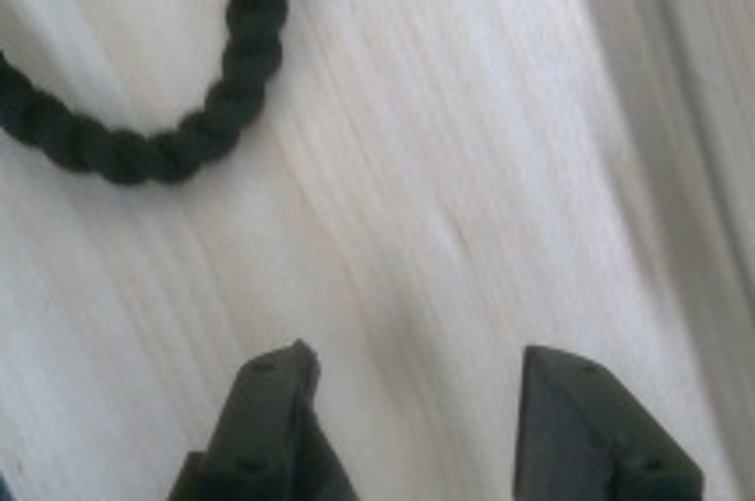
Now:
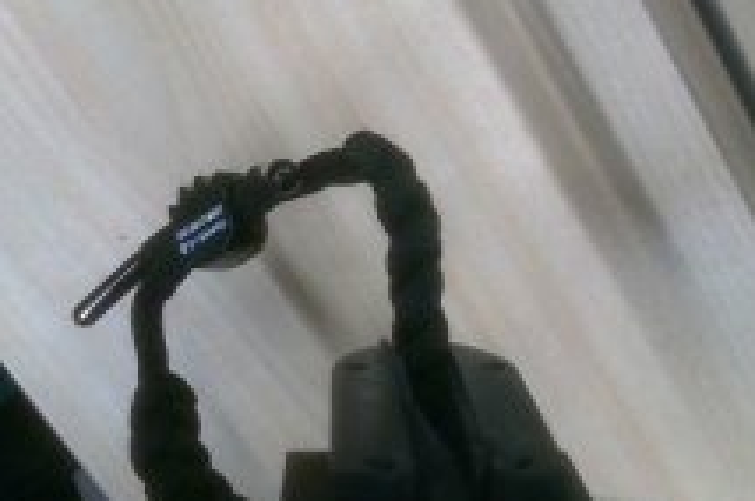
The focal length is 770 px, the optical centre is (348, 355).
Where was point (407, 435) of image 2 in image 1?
on the gripper
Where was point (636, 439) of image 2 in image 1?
out of view
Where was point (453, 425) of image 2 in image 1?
on the gripper
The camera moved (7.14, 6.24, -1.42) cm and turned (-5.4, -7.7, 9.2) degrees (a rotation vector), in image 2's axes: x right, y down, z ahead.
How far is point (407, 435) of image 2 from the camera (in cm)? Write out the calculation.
Match in image 1: it moves with the camera, so can't triangulate
Depth ≈ 8.9 cm
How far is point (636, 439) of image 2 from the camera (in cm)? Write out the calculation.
Match in image 1: out of view, so can't triangulate
Depth ≈ 17.2 cm
